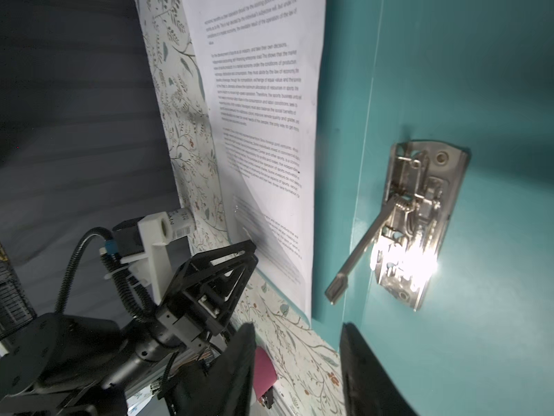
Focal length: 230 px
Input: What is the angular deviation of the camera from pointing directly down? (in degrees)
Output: 58
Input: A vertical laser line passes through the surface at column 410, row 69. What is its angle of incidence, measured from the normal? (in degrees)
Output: 0
